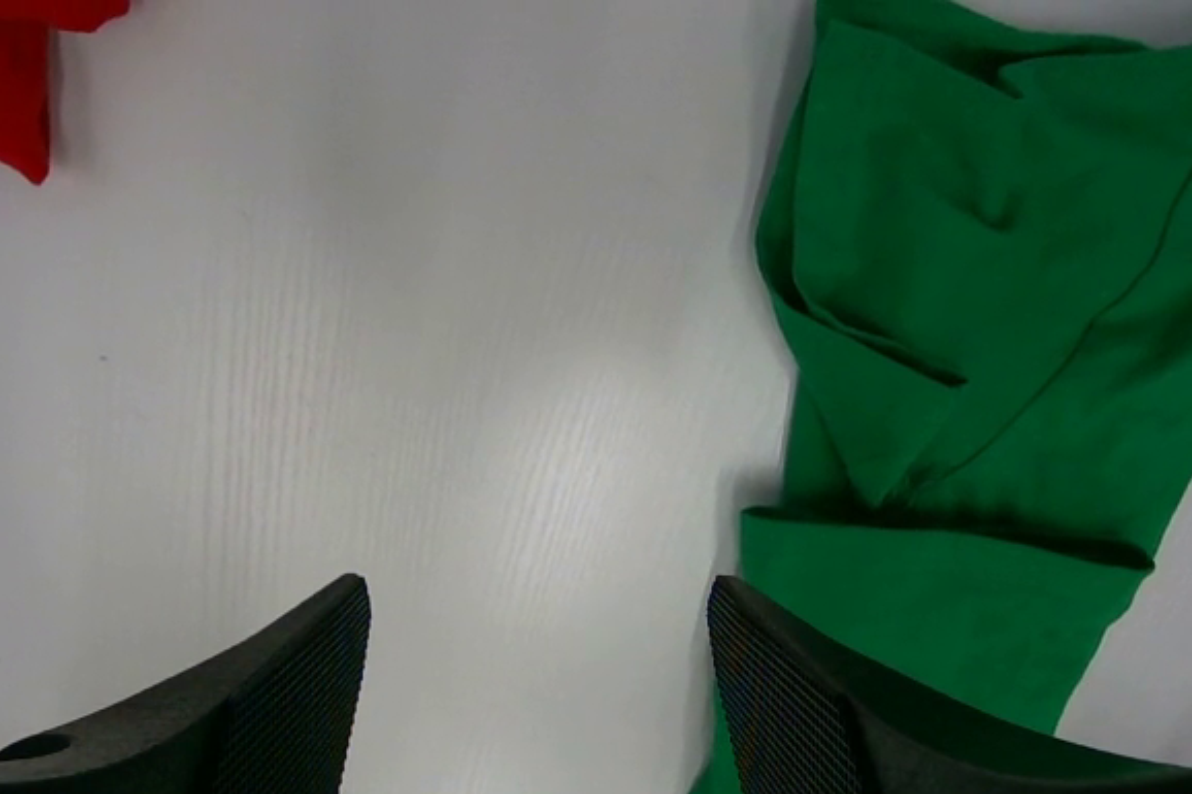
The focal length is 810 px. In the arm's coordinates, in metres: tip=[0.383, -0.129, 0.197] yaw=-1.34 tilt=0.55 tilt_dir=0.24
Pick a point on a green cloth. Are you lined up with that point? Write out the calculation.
Green cloth: pixel (986, 225)
Spot straight below the gripper: (544, 398)
Offset right in the picture ≈ 0.152 m
Offset up in the picture ≈ 0.066 m
Picture right, in the arm's axes = (cos(yaw), sin(yaw)) = (cos(-1.34), sin(-1.34)) = (0.229, -0.973)
Picture up, in the arm's axes = (-sin(yaw), cos(yaw)) = (0.973, 0.229)
Move = offset right × picture right + offset up × picture up = 0.152 × (0.229, -0.973) + 0.066 × (0.973, 0.229) = (0.099, -0.133) m
Target = tip + move = (0.383, -0.129) + (0.099, -0.133) = (0.482, -0.262) m
Length of the move = √(0.099² + (-0.133)²) = 0.166 m
Lined up (within 0.02 m)? 0.166 ≥ 0.02, so no
